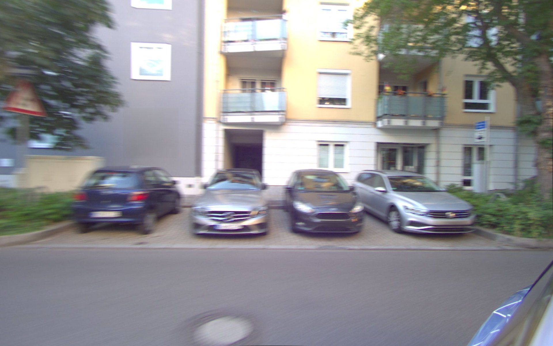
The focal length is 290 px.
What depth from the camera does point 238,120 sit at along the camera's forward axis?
11912mm

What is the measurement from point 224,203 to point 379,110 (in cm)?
908

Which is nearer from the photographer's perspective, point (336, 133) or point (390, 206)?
point (390, 206)

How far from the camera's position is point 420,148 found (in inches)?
623

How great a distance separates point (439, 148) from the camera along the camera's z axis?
1280 centimetres

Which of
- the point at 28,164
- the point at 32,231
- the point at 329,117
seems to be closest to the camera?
the point at 32,231

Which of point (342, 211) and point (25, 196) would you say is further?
point (25, 196)

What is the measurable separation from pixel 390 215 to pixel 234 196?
4.16m

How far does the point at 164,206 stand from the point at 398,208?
5.94m

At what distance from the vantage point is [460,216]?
254 inches

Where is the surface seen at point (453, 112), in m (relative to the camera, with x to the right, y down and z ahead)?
(8.14, -2.50, 12.86)

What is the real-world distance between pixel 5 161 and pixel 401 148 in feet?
57.9

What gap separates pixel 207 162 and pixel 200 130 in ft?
4.44

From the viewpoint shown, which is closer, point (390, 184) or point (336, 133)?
point (390, 184)

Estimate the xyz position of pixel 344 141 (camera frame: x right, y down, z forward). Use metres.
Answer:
(3.22, -1.23, 12.81)

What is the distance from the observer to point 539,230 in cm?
623

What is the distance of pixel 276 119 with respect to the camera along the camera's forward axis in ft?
38.2

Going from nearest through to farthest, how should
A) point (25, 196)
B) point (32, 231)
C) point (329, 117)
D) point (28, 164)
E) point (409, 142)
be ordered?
point (32, 231)
point (25, 196)
point (28, 164)
point (329, 117)
point (409, 142)

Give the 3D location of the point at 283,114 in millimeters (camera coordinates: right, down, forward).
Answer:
(469, -2241, 12064)

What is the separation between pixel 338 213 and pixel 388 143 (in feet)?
29.8

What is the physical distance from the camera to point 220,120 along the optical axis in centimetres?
1217

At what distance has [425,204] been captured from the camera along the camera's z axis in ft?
21.7

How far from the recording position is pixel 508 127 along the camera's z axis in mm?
12952
